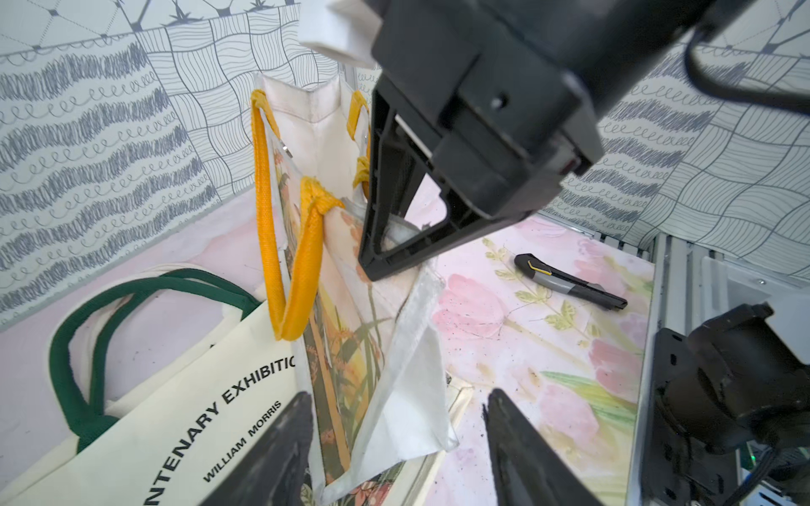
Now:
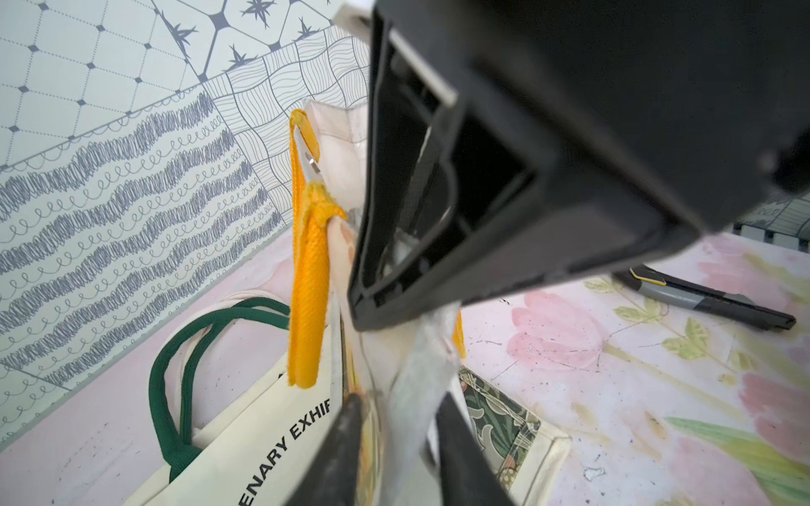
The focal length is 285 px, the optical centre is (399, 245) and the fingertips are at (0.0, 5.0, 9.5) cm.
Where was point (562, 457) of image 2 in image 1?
[465, 403]
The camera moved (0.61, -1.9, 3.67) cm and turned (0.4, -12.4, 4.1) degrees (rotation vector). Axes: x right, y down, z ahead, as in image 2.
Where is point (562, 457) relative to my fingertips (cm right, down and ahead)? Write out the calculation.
Match in image 1: (465, 403)
Lens distortion: small
With the camera's turn undone = (465, 403) rotated by (-0.4, 12.4, -4.1) degrees = (548, 411)
Parallax in y = 411 - 457 = -46 px
Pixels from centre = 411 - 245 = 166 px
Depth = (focal length × move down - pixels from centre × move ahead) / parallax = (285 × (-1.9) - 166 × 3.67) / (-46) = (-541.5 - 609.22) / (-46) = -1150.72 / (-46) = 25.0 cm
Right of the camera ≈ 14.3 cm
Down from the camera ≈ 17.4 cm
Offset = (right, down, depth) - fingertips = (14.3, 17.4, 25.0) - (0.0, 5.0, 9.5) = (14.3, 12.4, 15.5) cm
Between the fingers? no
